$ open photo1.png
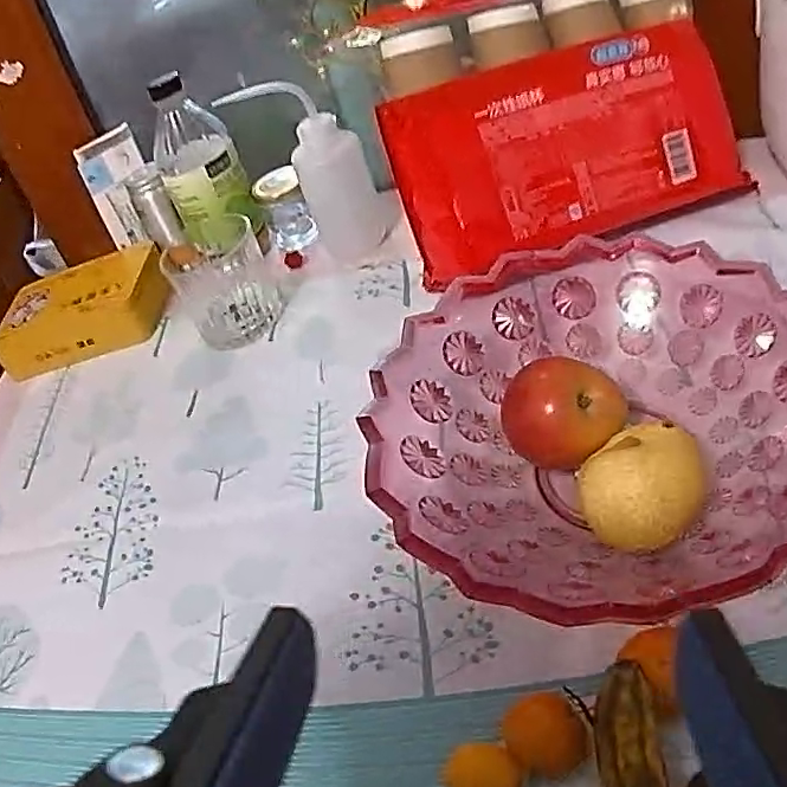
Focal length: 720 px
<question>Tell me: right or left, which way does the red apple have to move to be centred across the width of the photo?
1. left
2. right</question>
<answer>1</answer>
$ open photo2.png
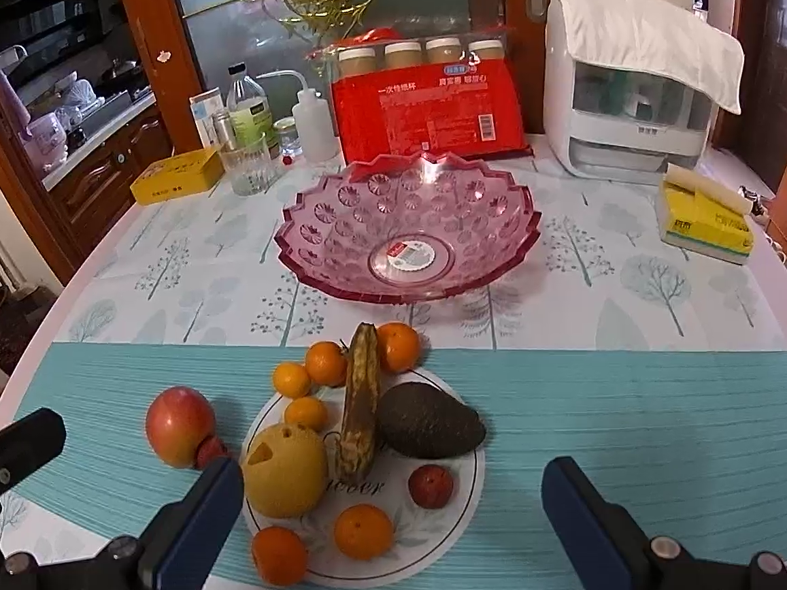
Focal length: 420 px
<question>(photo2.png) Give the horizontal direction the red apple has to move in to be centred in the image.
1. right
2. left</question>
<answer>1</answer>
